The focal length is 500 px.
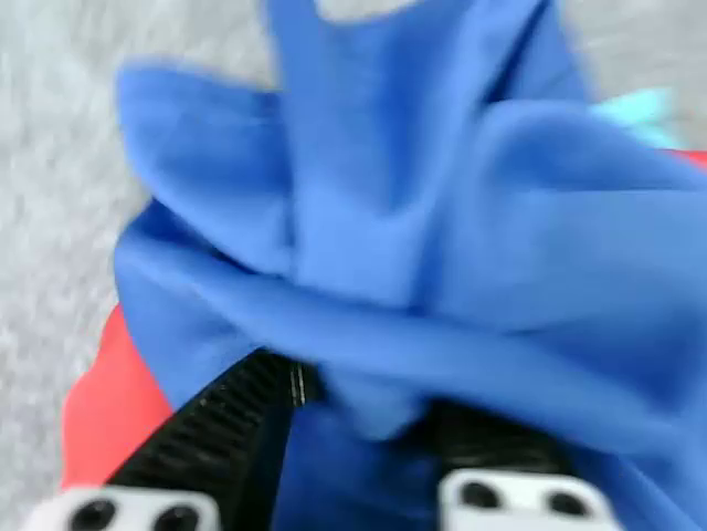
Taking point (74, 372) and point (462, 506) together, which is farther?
point (74, 372)

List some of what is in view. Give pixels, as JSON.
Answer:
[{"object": "blue shirt", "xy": [420, 221]}]

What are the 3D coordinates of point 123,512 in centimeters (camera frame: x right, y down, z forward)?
(-3.0, 3.5, 7.0)

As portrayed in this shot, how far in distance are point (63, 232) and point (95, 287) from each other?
0.019m

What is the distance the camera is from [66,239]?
15.4 cm

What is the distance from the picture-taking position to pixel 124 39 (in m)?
0.143

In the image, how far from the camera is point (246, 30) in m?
0.144

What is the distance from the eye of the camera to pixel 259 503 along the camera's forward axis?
89mm

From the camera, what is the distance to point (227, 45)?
145mm

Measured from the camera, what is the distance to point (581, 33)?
15.1 cm

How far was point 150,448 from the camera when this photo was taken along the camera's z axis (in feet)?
0.282

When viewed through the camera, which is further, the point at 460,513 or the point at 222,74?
the point at 222,74

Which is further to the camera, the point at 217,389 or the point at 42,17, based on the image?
the point at 42,17

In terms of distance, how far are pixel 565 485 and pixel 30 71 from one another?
164mm

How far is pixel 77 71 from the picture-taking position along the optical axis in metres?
0.144

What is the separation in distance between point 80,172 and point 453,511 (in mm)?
136

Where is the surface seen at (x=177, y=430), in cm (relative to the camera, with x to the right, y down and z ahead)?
(-2.9, 3.1, 9.1)
